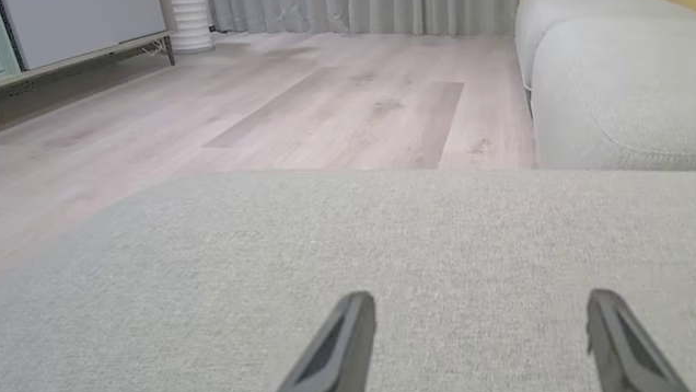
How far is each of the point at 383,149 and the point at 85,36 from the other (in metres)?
1.43

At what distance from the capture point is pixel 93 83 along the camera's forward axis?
270.3cm

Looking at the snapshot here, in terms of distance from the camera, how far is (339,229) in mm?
348

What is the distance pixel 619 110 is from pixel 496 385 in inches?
22.86

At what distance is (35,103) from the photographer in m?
2.44

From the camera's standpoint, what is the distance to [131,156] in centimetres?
174.6

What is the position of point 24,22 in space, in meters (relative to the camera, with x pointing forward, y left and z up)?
(2.141, 1.062, 0.571)

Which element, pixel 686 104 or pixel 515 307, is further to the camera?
pixel 686 104

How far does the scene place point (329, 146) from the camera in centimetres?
169.8

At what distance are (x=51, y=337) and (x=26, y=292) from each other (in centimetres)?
6.5

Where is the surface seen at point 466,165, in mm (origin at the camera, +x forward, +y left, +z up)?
(1457, -321, 84)

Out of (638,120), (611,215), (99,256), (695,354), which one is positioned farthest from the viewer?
(638,120)

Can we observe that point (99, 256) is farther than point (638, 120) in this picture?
No

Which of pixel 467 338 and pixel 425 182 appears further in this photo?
pixel 425 182

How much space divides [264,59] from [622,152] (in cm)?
260.1

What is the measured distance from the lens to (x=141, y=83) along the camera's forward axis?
2.66 m

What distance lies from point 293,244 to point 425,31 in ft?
11.62

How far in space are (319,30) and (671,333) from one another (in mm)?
3811

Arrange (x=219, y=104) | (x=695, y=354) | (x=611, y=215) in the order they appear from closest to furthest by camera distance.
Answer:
(x=695, y=354) < (x=611, y=215) < (x=219, y=104)

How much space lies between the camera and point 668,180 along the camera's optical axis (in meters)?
0.37

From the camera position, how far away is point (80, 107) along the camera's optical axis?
231.0cm

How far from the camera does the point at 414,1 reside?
360.9 cm

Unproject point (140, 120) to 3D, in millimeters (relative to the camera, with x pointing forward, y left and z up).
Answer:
(2093, 692, 247)
